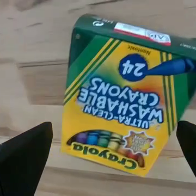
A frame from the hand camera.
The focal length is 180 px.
If the end effector wanted to touch the yellow-green crayon box at column 132, row 98, how should it shift along each of its own axes? A rough figure will do. Use a full sentence.
My fingers reach the yellow-green crayon box at column 132, row 98 once I move 1 cm right, 2 cm up and 0 cm back.
